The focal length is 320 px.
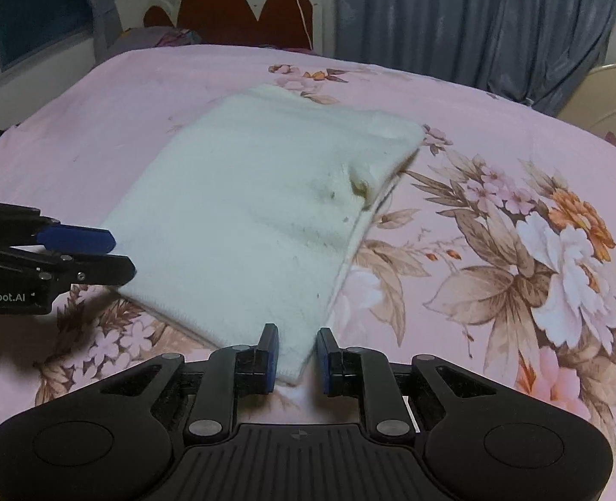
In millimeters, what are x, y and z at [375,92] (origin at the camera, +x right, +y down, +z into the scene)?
(93, -218, 395)

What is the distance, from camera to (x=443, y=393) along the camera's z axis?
2.60 inches

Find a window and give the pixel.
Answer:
[13, 18]

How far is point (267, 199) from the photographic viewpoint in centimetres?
19.7

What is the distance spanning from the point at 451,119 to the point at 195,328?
372mm

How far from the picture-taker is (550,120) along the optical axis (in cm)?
39.5

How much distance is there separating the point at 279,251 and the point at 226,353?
93 millimetres

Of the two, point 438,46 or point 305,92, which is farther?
point 438,46

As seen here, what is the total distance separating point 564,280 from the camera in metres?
0.185

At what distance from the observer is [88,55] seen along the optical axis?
1.463m

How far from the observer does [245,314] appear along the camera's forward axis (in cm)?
14.9

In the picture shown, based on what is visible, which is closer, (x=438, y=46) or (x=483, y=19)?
(x=483, y=19)

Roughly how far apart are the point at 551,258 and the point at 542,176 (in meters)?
0.134

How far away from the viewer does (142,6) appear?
1590mm

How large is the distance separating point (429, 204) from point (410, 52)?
4.780ft

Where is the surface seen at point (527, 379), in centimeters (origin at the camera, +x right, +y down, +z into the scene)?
(12.7, 7.2, 14.0)

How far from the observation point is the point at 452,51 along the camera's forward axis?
118.2 cm

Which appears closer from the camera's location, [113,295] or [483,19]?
[113,295]
